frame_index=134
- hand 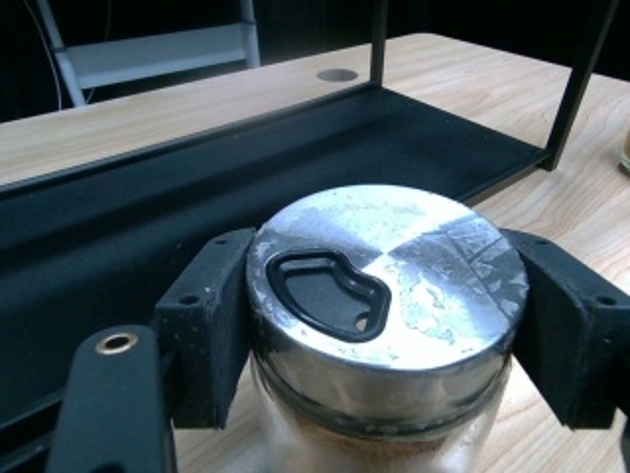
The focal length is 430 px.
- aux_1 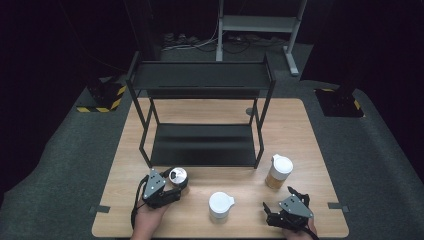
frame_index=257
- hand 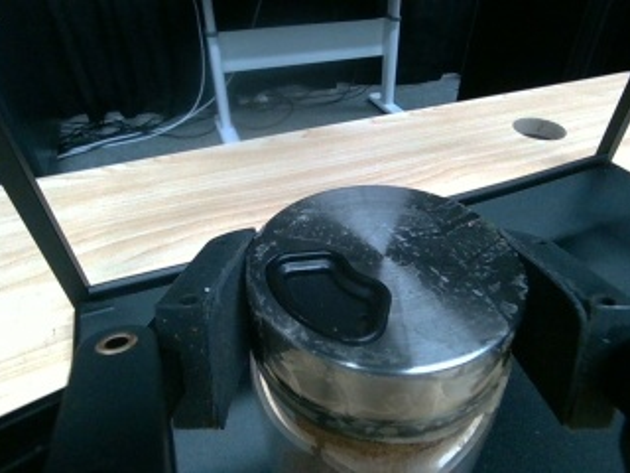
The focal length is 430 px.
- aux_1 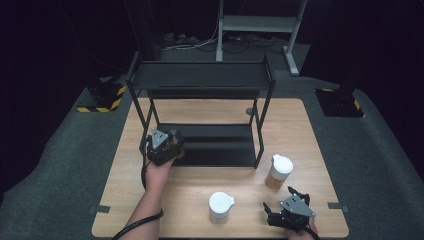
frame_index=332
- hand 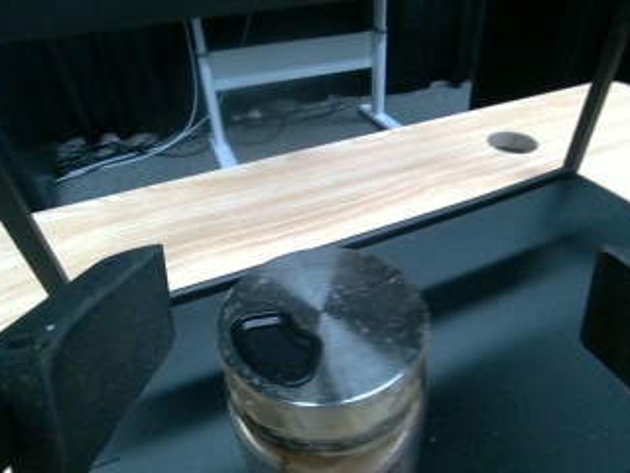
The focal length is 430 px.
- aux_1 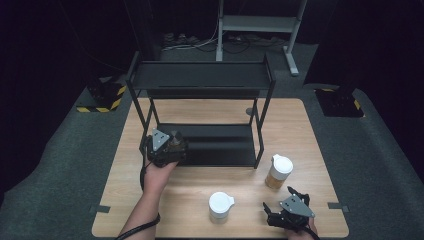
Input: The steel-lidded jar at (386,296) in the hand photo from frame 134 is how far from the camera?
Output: I'd estimate 7.4 cm.
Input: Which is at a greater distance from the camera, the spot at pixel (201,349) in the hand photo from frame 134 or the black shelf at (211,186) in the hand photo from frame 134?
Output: Looks like the black shelf at (211,186) in the hand photo from frame 134.
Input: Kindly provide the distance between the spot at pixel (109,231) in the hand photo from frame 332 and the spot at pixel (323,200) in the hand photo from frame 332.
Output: That's roughly 14.9 cm.
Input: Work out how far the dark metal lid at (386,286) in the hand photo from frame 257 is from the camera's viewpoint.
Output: Somewhere near 7.6 cm.
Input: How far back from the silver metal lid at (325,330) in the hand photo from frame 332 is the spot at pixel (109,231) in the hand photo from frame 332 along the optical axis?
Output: Just about 19.8 cm.
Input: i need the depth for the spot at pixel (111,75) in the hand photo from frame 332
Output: The spot at pixel (111,75) in the hand photo from frame 332 sits about 181.9 cm away.
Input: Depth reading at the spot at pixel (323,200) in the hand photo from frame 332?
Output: Around 31.4 cm.
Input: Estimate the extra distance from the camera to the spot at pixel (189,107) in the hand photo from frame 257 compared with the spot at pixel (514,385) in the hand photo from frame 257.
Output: My estimate is 183.0 cm.
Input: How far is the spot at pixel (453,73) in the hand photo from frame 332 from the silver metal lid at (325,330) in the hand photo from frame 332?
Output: Approximately 247.3 cm.
